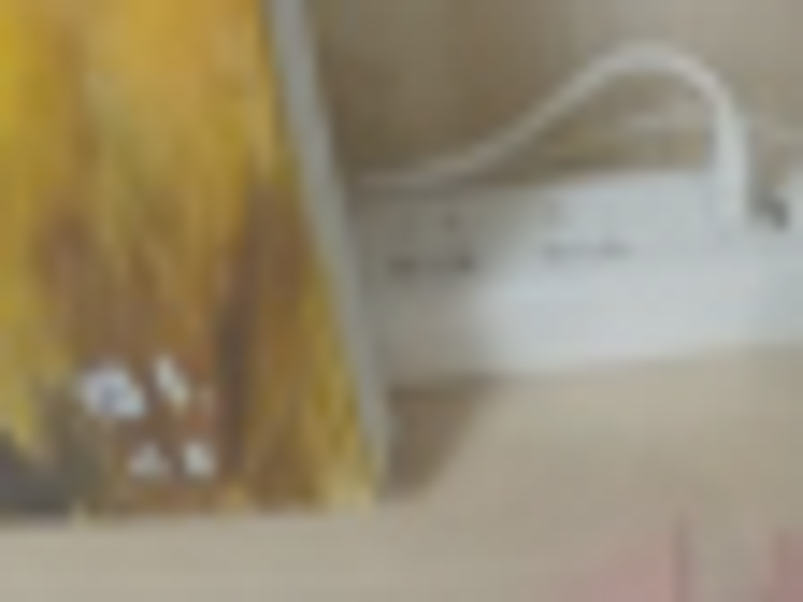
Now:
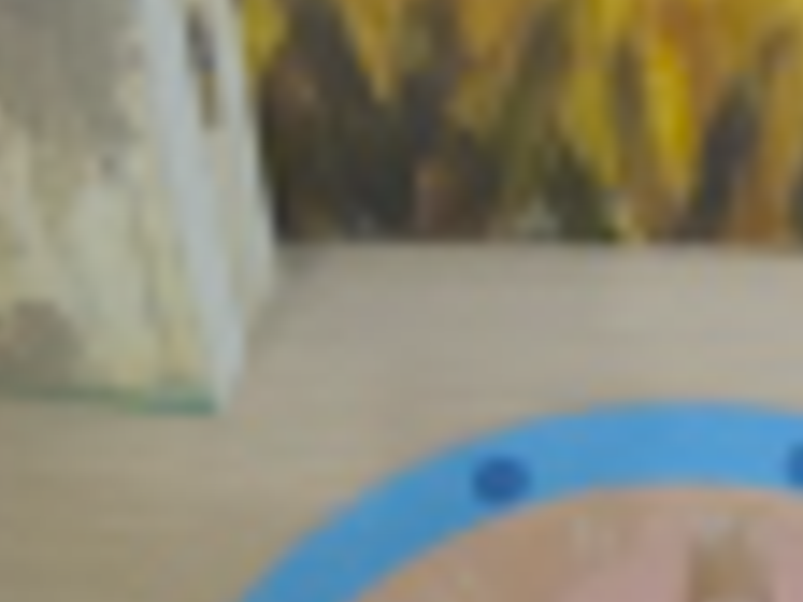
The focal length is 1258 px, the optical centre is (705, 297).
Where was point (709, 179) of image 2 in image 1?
out of view
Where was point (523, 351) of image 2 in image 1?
out of view
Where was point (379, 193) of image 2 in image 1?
out of view
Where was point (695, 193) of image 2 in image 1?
out of view
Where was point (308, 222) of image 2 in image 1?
out of view
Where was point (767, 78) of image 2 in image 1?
out of view
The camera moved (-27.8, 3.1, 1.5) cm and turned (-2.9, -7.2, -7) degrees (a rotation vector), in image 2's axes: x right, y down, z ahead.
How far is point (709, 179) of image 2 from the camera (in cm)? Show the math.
Match in image 1: out of view, so can't triangulate
Estimated depth: about 28.4 cm
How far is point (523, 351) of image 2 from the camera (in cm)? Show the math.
Match in image 1: out of view, so can't triangulate
Estimated depth: about 28.6 cm
